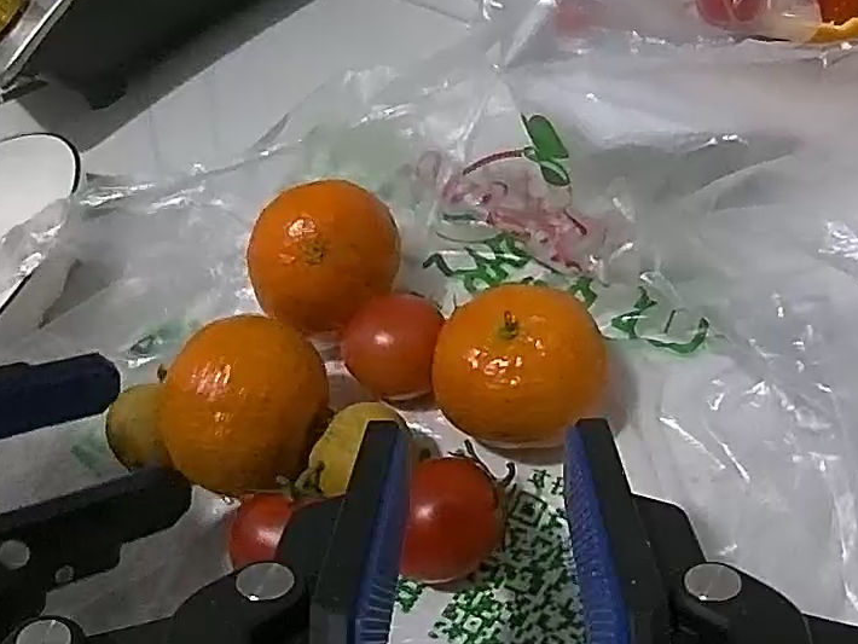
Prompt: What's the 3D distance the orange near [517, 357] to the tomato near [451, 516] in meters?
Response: 0.037 metres

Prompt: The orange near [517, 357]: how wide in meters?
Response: 0.040 metres

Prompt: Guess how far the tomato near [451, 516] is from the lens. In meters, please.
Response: 0.144 metres

